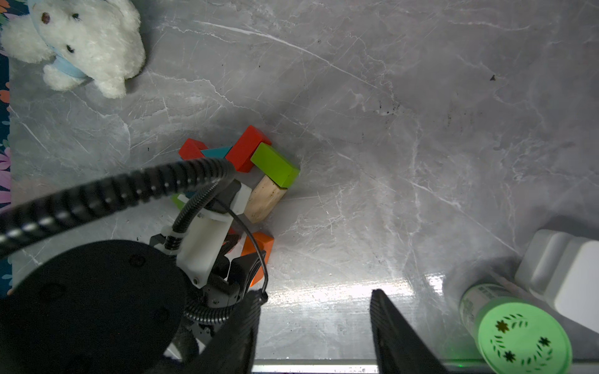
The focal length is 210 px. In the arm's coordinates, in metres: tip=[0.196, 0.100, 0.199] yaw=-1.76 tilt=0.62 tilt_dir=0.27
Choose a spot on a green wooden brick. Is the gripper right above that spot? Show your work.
Green wooden brick: at (269, 160)
Spot straight below the gripper: (349, 237)
Offset right in the picture ≈ -0.103 m
Offset up in the picture ≈ 0.095 m
Picture right, in the arm's axes = (cos(yaw), sin(yaw)) = (cos(-1.76), sin(-1.76)) = (-0.188, -0.982)
Picture up, in the arm's axes = (-sin(yaw), cos(yaw)) = (0.982, -0.188)
Move = offset right · picture right + offset up · picture up = -0.103 · (-0.188, -0.982) + 0.095 · (0.982, -0.188) = (0.113, 0.083) m
Goal = tip + move = (0.196, 0.100) + (0.113, 0.083) = (0.309, 0.183) m
Length of the move = √(0.113² + 0.083²) = 0.140 m
Lined up (within 0.02 m)? 0.140 ≥ 0.02, so no
